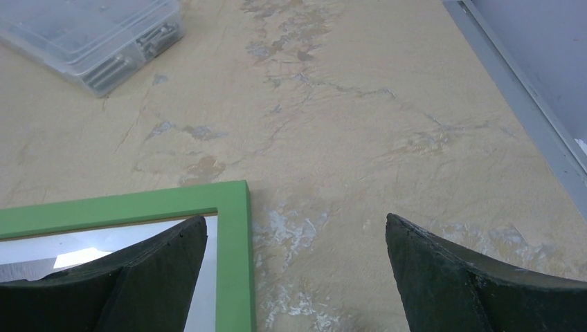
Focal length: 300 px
Depth of the point at (49, 214) from the viewer? A rough figure will do. Say it as you would aloud. -> Twenty-one centimetres.
Depth of the point at (423, 43) from the viewer? A rough figure will do. Say it as you would aloud. -> Thirty-three centimetres.
Depth of the point at (482, 184) from the viewer? A rough figure will do. Say it as you would aloud. -> Twenty-three centimetres.
Depth of the point at (499, 216) from the viewer? A rough figure will do. Say it as you would aloud. -> Twenty-two centimetres.
Depth of the point at (47, 136) from the viewer? A rough figure will do. Say it as you would aloud. -> Twenty-eight centimetres.
